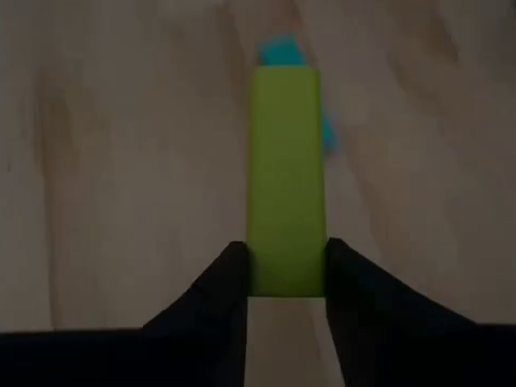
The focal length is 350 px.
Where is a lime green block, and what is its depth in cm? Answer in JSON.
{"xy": [287, 221], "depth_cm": 10.3}
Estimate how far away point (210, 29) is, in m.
0.233
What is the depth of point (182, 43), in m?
0.231
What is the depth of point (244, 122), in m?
0.214
